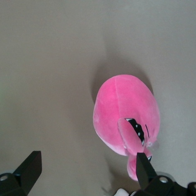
Q1. To grab the pink toy @ (125, 112), do I steer left or right?
A1. Right.

Q2. How far is the pink toy @ (125, 112) displaced vertically from the end effector's aim, in the end effector frame? (in millimetres) Roughly is fine.
A2. Up: 31 mm.

Q3. How much reach is still needed along the approach axis to get level with the pink toy @ (125, 112)? (in millimetres) Roughly is fine.
A3. 128 mm.

